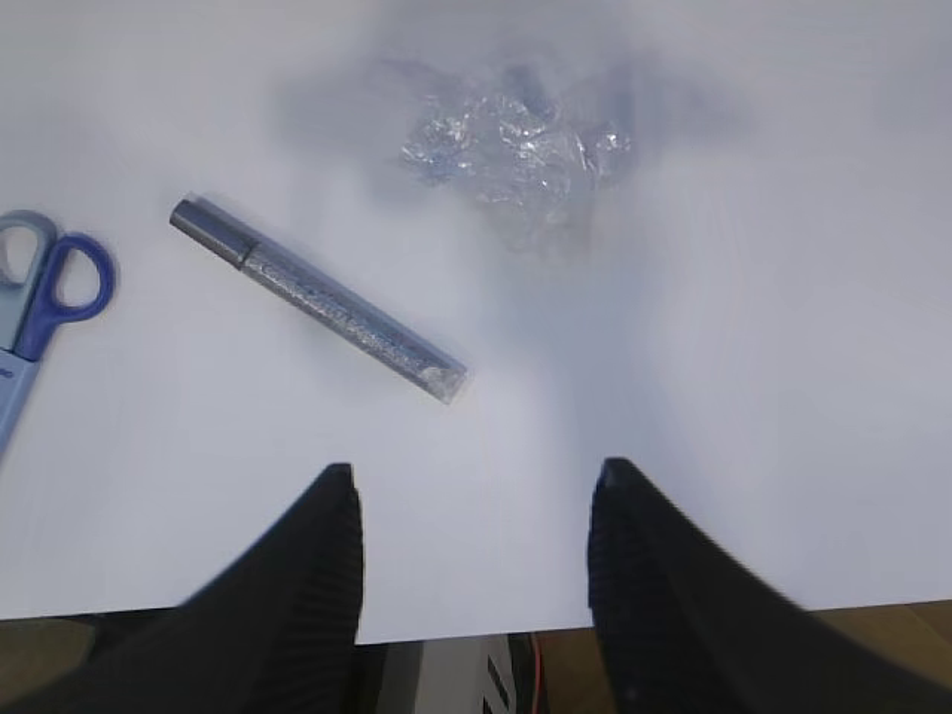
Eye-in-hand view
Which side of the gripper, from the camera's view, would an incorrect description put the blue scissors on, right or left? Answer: right
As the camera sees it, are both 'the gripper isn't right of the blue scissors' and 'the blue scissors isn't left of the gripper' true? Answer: no
